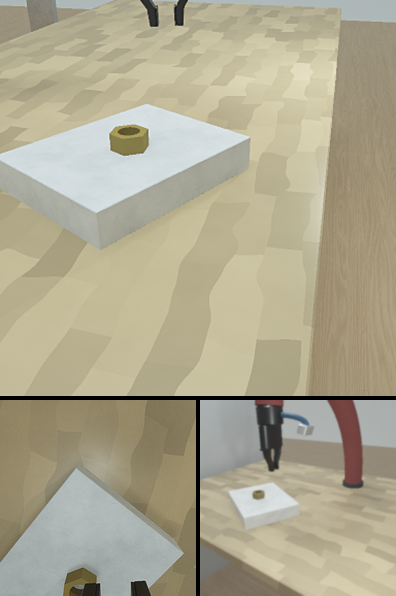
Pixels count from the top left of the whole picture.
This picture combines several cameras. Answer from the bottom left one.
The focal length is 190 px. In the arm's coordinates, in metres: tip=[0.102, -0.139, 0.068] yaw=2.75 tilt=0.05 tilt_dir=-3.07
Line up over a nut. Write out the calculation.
Nut: at (75, 579)
Where the gripper would land: (109, 519)
Gap right in the picture ~ -0.044 m
Gap up in the picture ~ -0.068 m
Picture right, in the arm's axes = (cos(yaw), sin(yaw)) = (cos(2.75), sin(2.75)) = (-0.924, 0.382)
Picture up, in the arm's axes = (-sin(yaw), cos(yaw)) = (-0.382, -0.924)
Move = gap right * picture right + gap up * picture up = -0.044 * (-0.924, 0.382) + (-0.068) * (-0.382, -0.924) = (0.067, 0.046) m
Target = tip + move = (0.102, -0.139) + (0.067, 0.046) = (0.169, -0.093) m
Length of the move = sqrt(0.067**2 + 0.046**2) = 0.081 m
Lined up before the move (within 0.02 m)? 0.081 >= 0.02, so no
